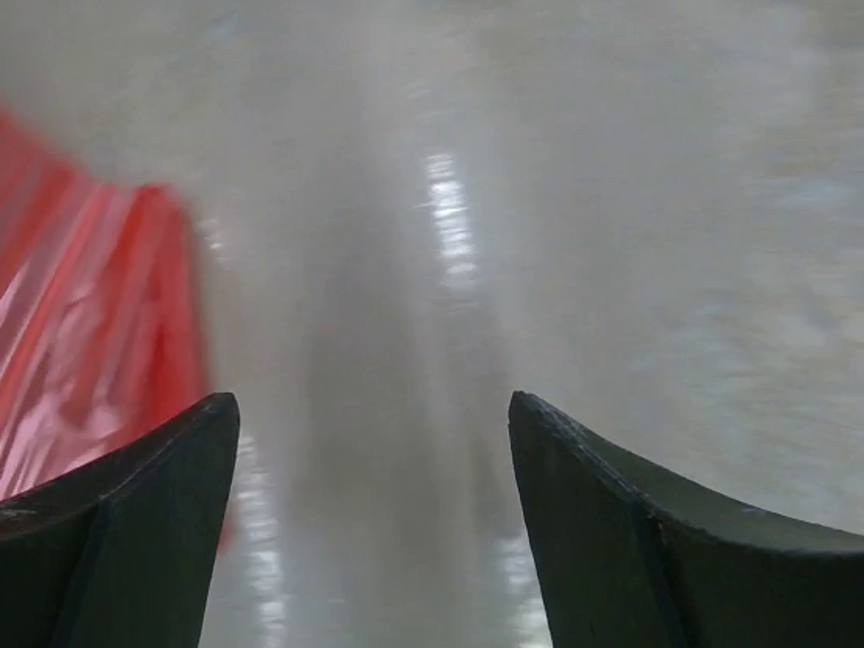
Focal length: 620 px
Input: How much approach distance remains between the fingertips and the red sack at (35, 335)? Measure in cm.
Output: 5.0 cm from the fingertips.
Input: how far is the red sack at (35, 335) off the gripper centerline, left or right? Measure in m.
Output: 0.116 m left or so.
